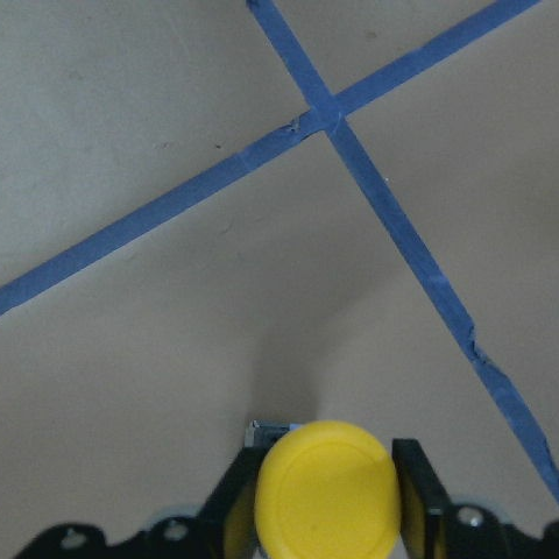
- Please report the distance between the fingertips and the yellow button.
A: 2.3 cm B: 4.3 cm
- A
